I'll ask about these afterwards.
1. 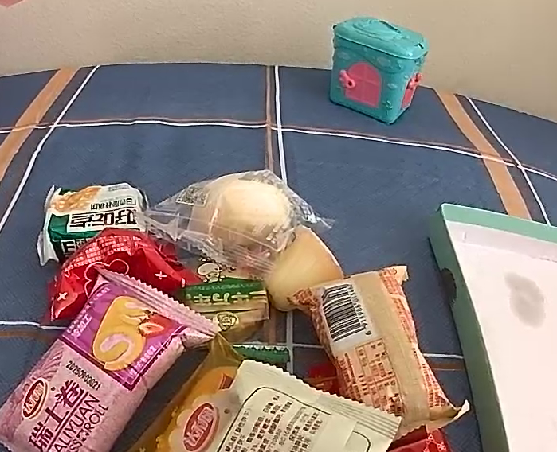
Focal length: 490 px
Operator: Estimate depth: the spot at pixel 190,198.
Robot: 26.2 cm
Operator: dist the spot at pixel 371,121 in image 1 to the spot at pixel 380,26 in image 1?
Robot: 9.9 cm
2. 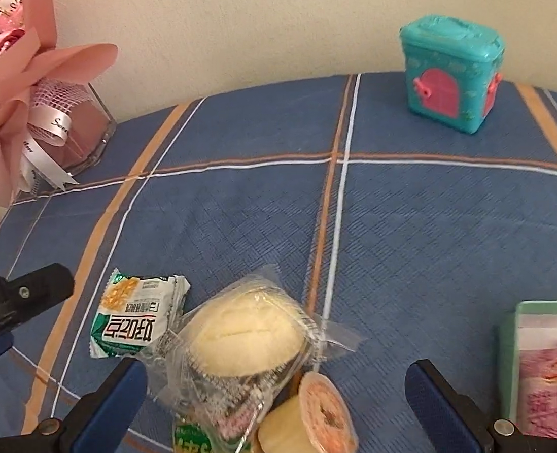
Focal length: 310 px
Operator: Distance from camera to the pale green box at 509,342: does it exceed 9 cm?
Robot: yes
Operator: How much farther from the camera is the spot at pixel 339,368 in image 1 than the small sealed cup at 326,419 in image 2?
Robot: 9.6 cm
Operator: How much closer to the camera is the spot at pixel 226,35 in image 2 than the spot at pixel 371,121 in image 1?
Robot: 11.5 cm
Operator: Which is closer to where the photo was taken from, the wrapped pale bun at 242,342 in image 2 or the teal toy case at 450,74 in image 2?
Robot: the wrapped pale bun
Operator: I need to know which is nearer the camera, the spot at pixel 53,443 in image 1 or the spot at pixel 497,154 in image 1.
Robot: the spot at pixel 53,443 in image 1
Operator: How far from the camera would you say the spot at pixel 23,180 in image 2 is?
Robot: 32.0 cm
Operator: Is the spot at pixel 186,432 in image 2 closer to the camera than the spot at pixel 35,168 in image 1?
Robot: yes
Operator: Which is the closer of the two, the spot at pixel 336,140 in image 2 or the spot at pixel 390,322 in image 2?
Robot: the spot at pixel 390,322 in image 2
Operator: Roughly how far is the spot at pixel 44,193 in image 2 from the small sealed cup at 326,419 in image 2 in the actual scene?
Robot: 52.4 cm
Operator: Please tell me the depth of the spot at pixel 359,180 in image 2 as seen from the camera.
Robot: 21.9 cm
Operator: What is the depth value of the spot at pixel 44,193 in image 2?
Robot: 40.9 cm
